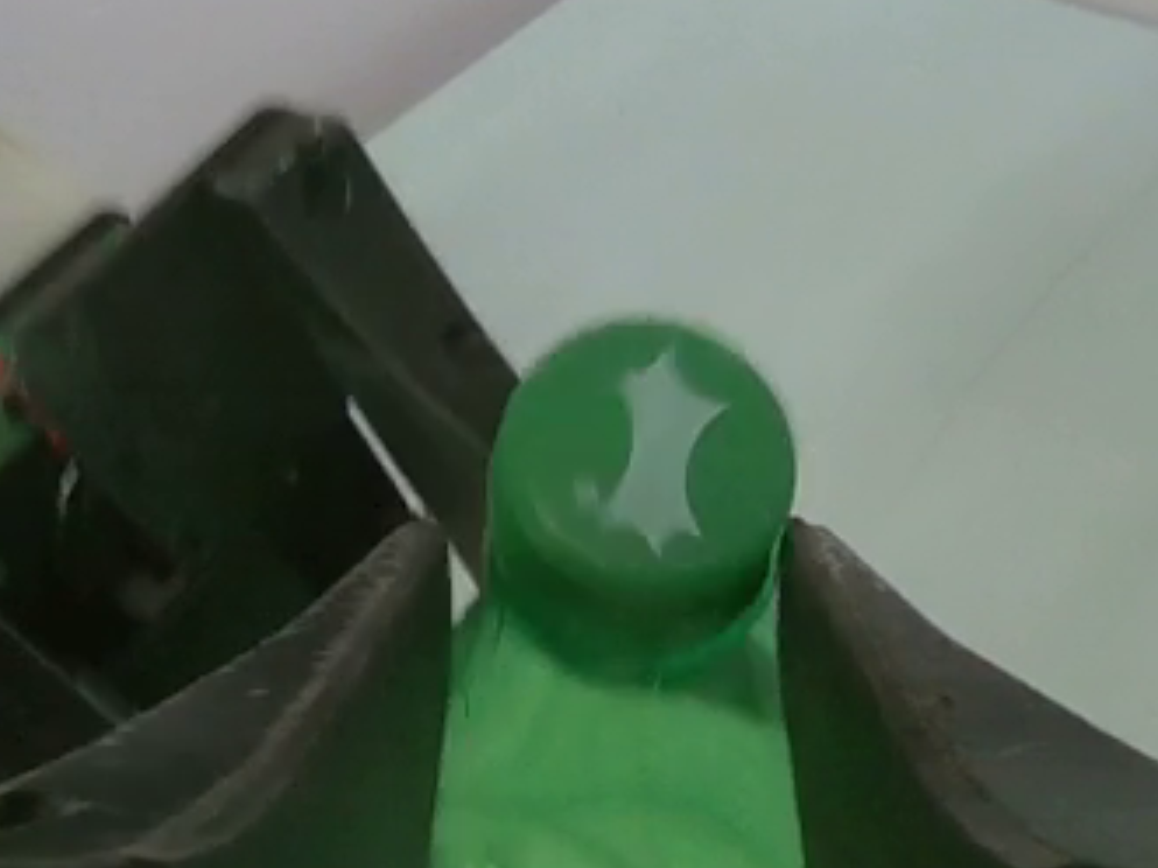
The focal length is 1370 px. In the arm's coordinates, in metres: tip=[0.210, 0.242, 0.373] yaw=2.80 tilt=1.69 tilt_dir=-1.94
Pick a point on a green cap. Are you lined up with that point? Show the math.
Green cap: at (641, 467)
Spot straight below the gripper: (609, 558)
Offset right in the picture ≈ 0.008 m
Offset up in the picture ≈ -0.005 m (as if seen from straight overhead; perspective puts the point's pixel above the landing spot)
Picture right, in the arm's axes = (cos(yaw), sin(yaw)) = (cos(2.80), sin(2.80)) = (-0.942, 0.335)
Picture up, in the arm's axes = (-sin(yaw), cos(yaw)) = (-0.335, -0.942)
Move = offset right * picture right + offset up * picture up = 0.008 * (-0.942, 0.335) + (-0.005) * (-0.335, -0.942) = (-0.006, 0.007) m
Goal = tip + move = (0.210, 0.242) + (-0.006, 0.007) = (0.204, 0.249) m
Length of the move = sqrt((-0.006)^2 + 0.007^2) = 0.009 m
Lined up (within 0.02 m)? 0.009 < 0.02, so yes
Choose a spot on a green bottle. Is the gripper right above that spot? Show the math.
Green bottle: at (617, 831)
Spot straight below the gripper: (609, 558)
Offset right in the picture ≈ -0.006 m
Offset up in the picture ≈ -0.017 m
Picture right, in the arm's axes = (cos(yaw), sin(yaw)) = (cos(2.80), sin(2.80)) = (-0.942, 0.335)
Picture up, in the arm's axes = (-sin(yaw), cos(yaw)) = (-0.335, -0.942)
Move = offset right * picture right + offset up * picture up = -0.006 * (-0.942, 0.335) + (-0.017) * (-0.335, -0.942) = (0.011, 0.014) m
Goal = tip + move = (0.210, 0.242) + (0.011, 0.014) = (0.221, 0.256) m
Length of the move = sqrt(0.011^2 + 0.014^2) = 0.018 m
Lined up (within 0.02 m)? 0.018 < 0.02, so yes
